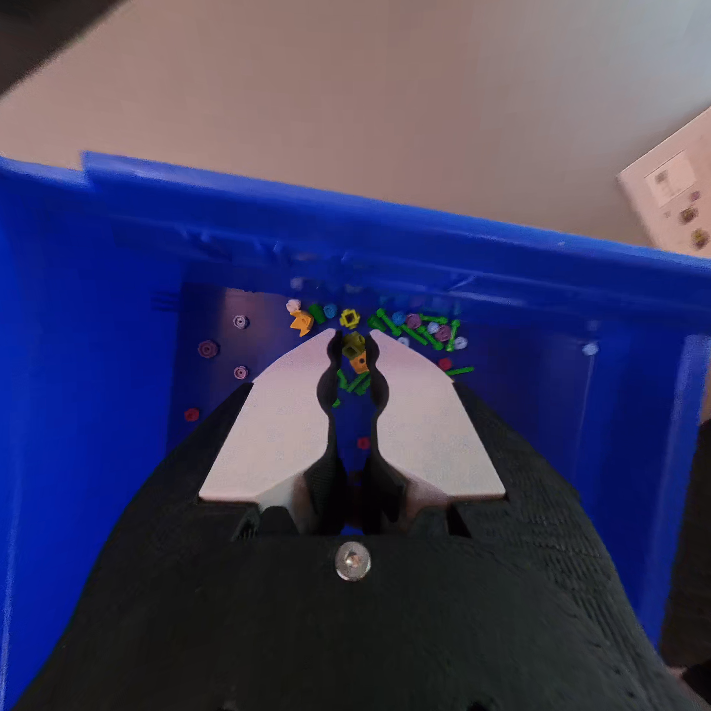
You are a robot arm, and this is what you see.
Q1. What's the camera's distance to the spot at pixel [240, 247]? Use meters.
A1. 0.106 meters

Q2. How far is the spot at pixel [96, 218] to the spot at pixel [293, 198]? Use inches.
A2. 2.8 inches

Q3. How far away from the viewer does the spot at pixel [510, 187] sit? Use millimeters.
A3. 186 millimeters

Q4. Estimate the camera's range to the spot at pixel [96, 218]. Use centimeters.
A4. 9.5 centimeters

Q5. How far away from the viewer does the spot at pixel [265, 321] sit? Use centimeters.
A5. 17.4 centimeters

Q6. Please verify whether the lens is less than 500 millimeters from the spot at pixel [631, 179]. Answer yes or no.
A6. Yes

